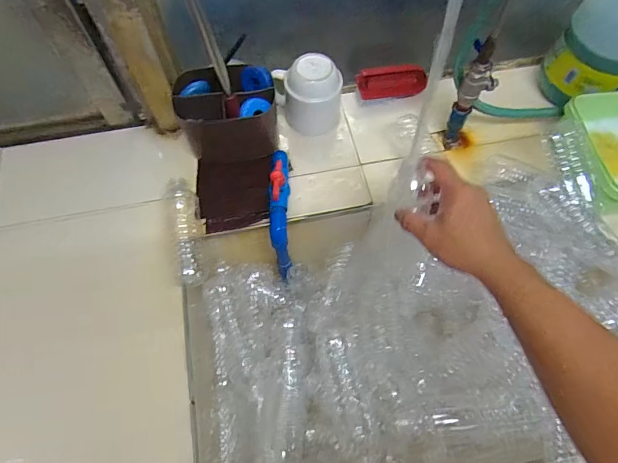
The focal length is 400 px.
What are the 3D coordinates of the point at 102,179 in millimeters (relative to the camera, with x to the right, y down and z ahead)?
(-374, -95, 716)

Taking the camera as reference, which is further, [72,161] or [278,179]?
[72,161]

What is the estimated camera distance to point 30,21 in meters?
0.55

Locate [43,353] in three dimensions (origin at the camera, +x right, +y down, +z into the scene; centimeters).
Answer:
(-45.4, 21.0, 67.7)

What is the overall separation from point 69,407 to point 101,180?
406 mm

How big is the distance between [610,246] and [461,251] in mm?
332

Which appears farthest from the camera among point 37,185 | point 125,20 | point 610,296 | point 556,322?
point 37,185

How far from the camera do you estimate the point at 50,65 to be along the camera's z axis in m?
0.61

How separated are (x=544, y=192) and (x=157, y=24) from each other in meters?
0.62

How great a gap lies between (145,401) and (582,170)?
0.90 metres

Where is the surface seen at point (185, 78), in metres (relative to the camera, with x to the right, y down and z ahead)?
(-0.192, -0.237, 0.614)

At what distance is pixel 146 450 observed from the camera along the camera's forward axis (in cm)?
79.2

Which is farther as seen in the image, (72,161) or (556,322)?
(72,161)

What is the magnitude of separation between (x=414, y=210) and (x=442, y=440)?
12.16 inches

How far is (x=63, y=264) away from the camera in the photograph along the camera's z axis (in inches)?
29.19

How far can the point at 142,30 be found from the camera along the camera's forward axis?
0.54 meters

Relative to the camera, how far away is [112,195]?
0.75m

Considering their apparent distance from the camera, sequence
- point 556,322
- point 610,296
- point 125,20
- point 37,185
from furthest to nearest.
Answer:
point 37,185
point 610,296
point 125,20
point 556,322

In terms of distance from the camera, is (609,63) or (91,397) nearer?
(609,63)

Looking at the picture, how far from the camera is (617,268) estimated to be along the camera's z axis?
56.7 cm

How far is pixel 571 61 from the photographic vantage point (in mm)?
688

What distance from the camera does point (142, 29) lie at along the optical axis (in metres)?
0.53

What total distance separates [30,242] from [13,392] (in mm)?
240
